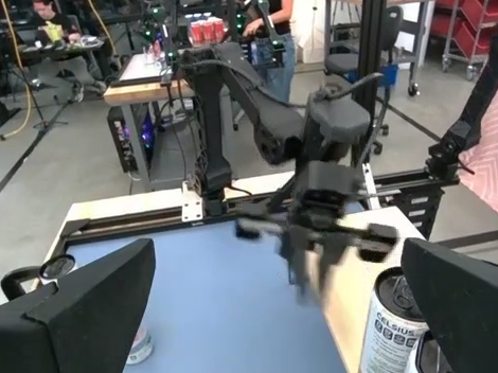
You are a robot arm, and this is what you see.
**Question:** How far must the jaws travel forward to reach the level of the canned beverage located at (430, 361), in meters? Use a full sentence.
**Answer:** Along where the gripper points, the separation between its tips and the canned beverage located at (430, 361) is 0.079 metres.

**Question:** How far must the arm move sideways so the gripper is aligned with the canned beverage located at (430, 361), in meters? Use a full sentence.
**Answer:** The left/right displacement of the canned beverage located at (430, 361) relative to the tool tip is 0.112 metres right.

**Question:** How far forward is the can located at (395, 322), measured from the fingertips along where the gripper points, in meters? Use a full sentence.
**Answer:** Along where the gripper points, the separation between its tips and the can located at (395, 322) is 0.110 metres.

**Question:** Tell me how to nudge the arm so it's aiming right at the can located at (395, 322). Report lengths in meters. Use a full sentence.
**Answer:** In its own frame, the gripper should go toward the can located at (395, 322) by 0.100 metres right and 0.121 metres down.

**Question:** In the image seen by the wrist camera, must the arm shift upward or downward to aim at the canned beverage located at (430, 361)? Use a full sentence.
**Answer:** Seen from the hand camera, aiming at the canned beverage located at (430, 361) calls for a shift down.

